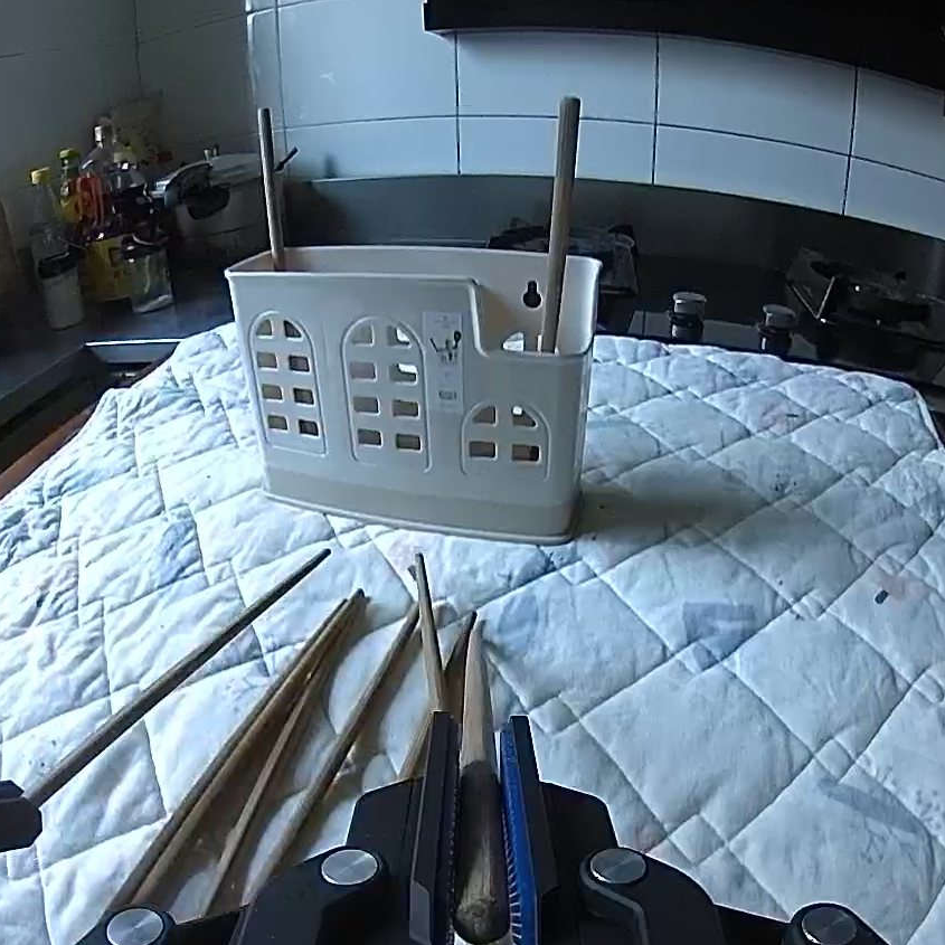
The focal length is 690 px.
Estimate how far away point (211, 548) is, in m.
0.379
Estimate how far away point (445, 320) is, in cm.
31.3
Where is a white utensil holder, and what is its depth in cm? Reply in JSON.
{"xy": [394, 405], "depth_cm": 34.9}
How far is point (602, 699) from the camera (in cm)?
29.0
